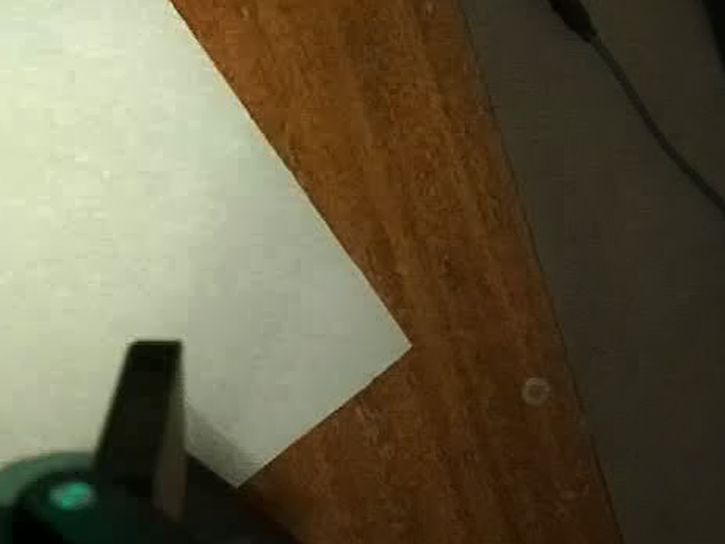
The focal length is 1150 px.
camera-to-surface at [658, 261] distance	55.0 inches
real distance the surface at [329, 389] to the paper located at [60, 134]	7.0 inches
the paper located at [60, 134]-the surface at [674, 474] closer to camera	the paper located at [60, 134]
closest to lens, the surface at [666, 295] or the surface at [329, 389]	the surface at [329, 389]
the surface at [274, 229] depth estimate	21.3 inches
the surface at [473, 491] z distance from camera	23.2 inches
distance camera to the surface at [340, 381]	22.1 inches
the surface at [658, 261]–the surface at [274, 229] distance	37.1 inches
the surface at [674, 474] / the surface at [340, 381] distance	38.8 inches
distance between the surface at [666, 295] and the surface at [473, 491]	34.5 inches
